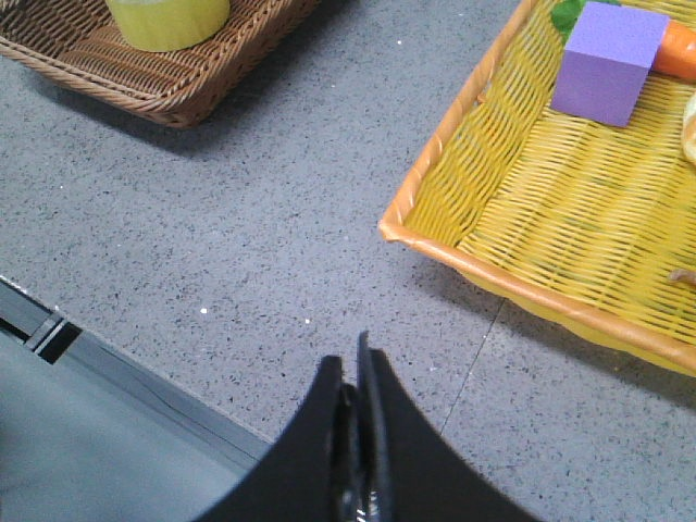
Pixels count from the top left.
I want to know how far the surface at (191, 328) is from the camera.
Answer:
Approximately 0.366 meters.
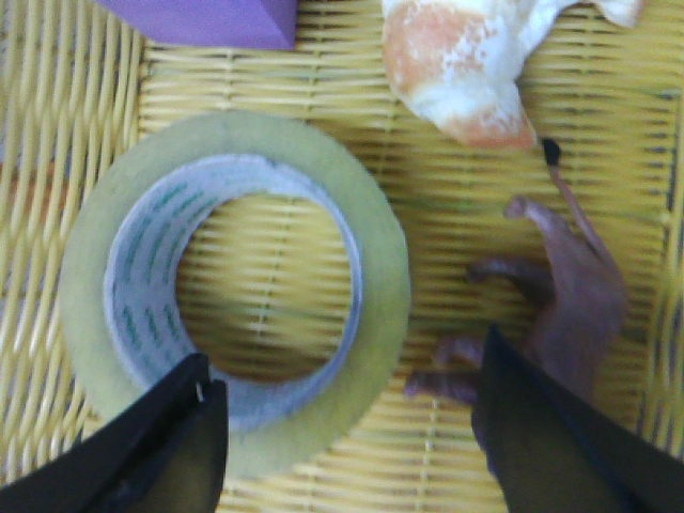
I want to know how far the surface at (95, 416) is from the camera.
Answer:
Approximately 0.212 meters.
